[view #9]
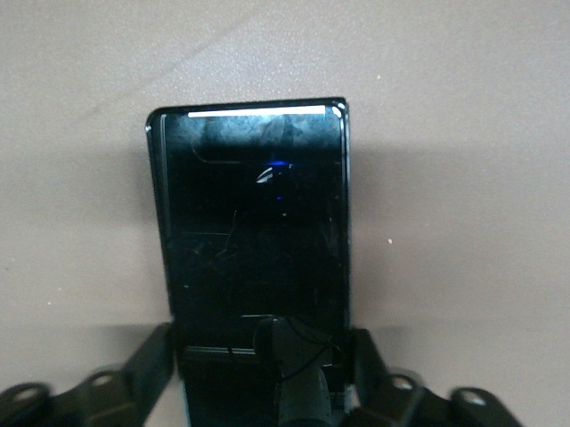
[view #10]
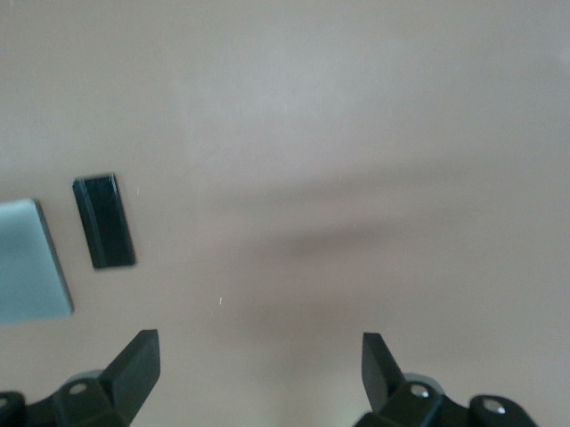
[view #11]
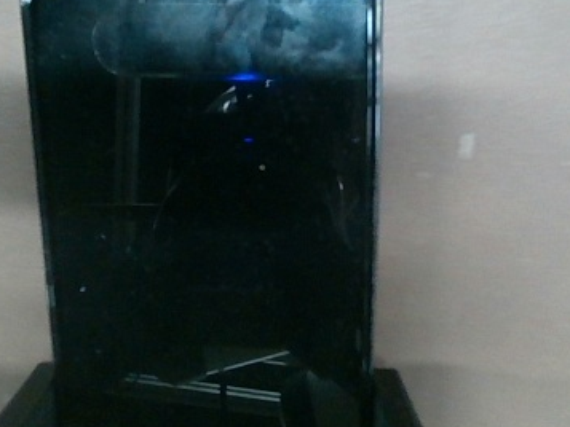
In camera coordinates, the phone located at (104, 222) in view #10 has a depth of 567 millimeters.
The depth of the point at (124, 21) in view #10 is 500 millimeters.
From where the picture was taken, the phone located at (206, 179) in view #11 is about 123 millimeters away.
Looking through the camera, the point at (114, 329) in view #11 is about 132 millimeters away.
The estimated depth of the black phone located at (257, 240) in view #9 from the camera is 125 millimeters.
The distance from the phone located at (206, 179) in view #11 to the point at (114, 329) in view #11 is 39 millimeters.
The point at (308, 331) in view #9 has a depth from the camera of 132 millimeters.
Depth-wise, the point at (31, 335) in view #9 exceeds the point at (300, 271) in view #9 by 20 millimeters.
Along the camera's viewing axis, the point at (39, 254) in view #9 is 140 millimeters out.
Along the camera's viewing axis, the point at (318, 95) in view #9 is 127 millimeters out.
